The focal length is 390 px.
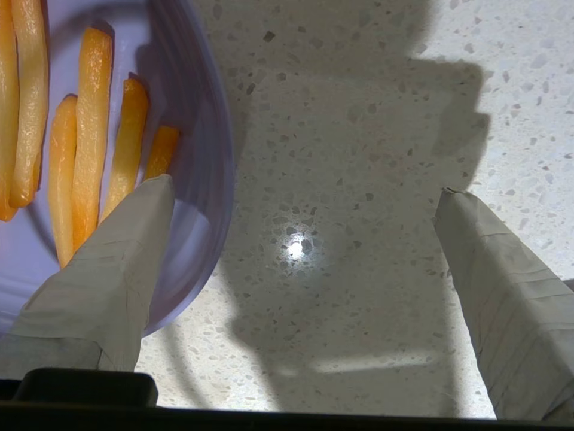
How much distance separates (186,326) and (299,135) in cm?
11.6

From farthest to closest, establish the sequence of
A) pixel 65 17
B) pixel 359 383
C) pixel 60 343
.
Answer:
pixel 359 383 → pixel 65 17 → pixel 60 343

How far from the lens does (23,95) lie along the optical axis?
0.134m

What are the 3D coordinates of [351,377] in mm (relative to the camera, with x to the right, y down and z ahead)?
(34, 87, 207)

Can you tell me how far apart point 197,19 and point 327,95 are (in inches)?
2.03

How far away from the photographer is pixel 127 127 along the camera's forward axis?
0.140 m

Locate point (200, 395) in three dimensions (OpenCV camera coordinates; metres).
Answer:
(-0.051, 0.106, 0.223)

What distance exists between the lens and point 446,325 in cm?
18.5

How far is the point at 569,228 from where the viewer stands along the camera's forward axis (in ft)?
0.508

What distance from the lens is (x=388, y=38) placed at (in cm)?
12.9

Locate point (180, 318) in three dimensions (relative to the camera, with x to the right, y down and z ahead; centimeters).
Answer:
(-5.4, 5.2, 19.4)

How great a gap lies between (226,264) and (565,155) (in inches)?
5.50

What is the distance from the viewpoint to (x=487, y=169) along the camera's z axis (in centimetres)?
14.8

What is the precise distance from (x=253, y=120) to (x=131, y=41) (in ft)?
0.163

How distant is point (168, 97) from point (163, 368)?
15.2 cm

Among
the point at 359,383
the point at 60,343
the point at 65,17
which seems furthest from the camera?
the point at 359,383

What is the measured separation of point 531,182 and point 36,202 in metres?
0.201

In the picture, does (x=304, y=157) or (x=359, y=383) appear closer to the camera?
(x=304, y=157)

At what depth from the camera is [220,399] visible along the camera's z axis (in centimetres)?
22.4

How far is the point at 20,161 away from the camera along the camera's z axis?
0.146 m

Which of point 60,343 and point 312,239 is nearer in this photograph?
point 60,343

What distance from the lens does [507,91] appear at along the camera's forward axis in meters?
0.134

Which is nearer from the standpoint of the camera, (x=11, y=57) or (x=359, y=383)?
(x=11, y=57)
